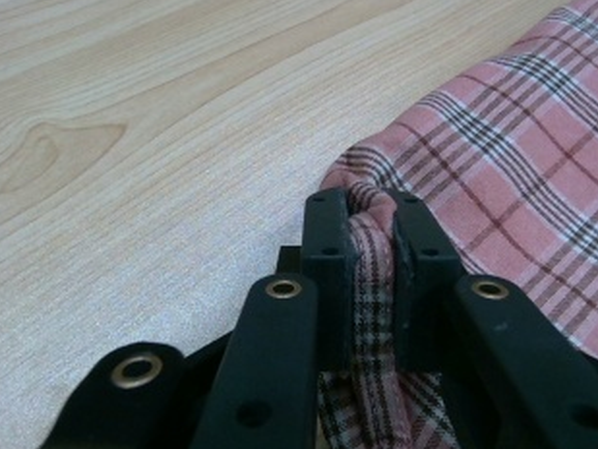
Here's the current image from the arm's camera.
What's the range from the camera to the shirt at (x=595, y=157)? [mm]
107 mm
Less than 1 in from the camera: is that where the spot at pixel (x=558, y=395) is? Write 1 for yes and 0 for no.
0
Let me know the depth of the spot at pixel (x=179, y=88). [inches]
6 in
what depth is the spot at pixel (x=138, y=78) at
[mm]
146 mm
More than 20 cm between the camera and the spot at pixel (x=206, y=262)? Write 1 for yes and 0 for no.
0
